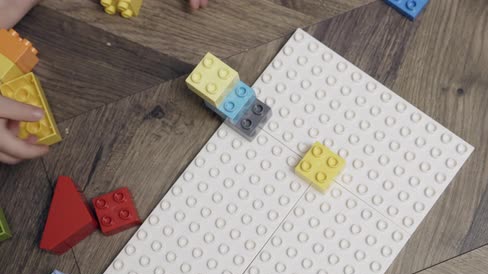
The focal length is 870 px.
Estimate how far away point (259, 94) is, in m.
0.779
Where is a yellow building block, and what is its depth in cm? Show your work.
Position in the image: (212, 80)
Edge pixels: (193, 71), (232, 88)
Apparent size = sqrt((232 - 193)^2 + (88 - 71)^2) = 43 px
Physical size ≈ 3.6 cm
Depth = focal length * physical size / apparent size = 870 * 3.6 / 43 = 72.8 cm
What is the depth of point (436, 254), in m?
0.752
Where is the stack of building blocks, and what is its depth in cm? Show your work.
Position in the image: (228, 96)
Edge pixels: (197, 65), (261, 127)
Apparent size = sqrt((261 - 197)^2 + (127 - 65)^2) = 89 px
Physical size ≈ 7.7 cm
Depth = focal length * physical size / apparent size = 870 * 7.7 / 89 = 75.3 cm
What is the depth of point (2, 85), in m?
0.751
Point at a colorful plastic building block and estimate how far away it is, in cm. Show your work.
Position in the image: (67, 218)
Edge pixels: (60, 254), (73, 181)
Apparent size = sqrt((73 - 60)^2 + (254 - 181)^2) = 74 px
Physical size ≈ 6.3 cm
Depth = focal length * physical size / apparent size = 870 * 6.3 / 74 = 74.1 cm
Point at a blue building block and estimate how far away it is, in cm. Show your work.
Position in the image: (235, 102)
Edge pixels: (219, 115), (251, 88)
Apparent size = sqrt((251 - 219)^2 + (115 - 88)^2) = 42 px
Physical size ≈ 3.6 cm
Depth = focal length * physical size / apparent size = 870 * 3.6 / 42 = 74.6 cm
